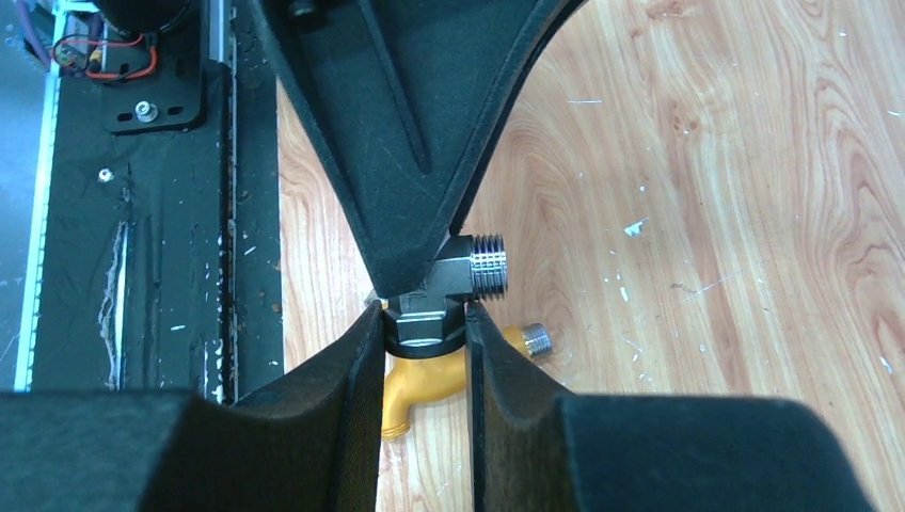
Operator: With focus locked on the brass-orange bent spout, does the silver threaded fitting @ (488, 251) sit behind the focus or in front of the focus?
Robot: in front of the focus
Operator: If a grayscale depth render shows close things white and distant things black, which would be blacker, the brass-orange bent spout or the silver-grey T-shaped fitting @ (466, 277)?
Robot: the brass-orange bent spout
